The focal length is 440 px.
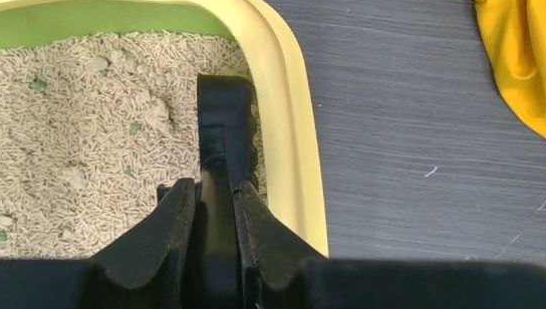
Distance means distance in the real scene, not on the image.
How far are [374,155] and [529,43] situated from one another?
136 millimetres

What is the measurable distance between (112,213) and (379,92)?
0.754ft

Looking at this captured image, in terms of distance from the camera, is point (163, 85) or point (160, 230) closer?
point (160, 230)

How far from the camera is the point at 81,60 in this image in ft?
1.024

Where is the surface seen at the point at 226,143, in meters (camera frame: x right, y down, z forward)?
(-0.021, -0.005, 0.188)

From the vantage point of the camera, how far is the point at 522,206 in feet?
1.193

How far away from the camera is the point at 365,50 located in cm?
35.6

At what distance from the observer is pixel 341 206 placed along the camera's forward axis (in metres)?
0.353

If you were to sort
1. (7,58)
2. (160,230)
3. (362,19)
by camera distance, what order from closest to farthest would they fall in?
(160,230) → (7,58) → (362,19)

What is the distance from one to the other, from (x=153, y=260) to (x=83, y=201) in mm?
274

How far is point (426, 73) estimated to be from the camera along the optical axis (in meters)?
0.359

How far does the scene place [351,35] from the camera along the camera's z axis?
0.355 m

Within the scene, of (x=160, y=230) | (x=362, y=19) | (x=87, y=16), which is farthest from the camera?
(x=362, y=19)

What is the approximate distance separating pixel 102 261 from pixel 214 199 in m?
0.056

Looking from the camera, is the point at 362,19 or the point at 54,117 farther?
the point at 362,19

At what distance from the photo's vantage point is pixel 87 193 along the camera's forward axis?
1.056 ft

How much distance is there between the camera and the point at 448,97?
1.182 ft

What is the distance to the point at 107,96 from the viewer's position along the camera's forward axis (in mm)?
314

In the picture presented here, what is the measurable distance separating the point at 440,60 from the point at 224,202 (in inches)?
11.30

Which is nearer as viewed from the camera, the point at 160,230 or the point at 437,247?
the point at 160,230

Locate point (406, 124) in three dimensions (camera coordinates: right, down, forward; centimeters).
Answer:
(10.5, -2.4, 35.8)

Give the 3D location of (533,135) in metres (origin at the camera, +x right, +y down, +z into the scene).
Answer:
(0.203, -0.015, 0.365)

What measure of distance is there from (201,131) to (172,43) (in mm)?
153
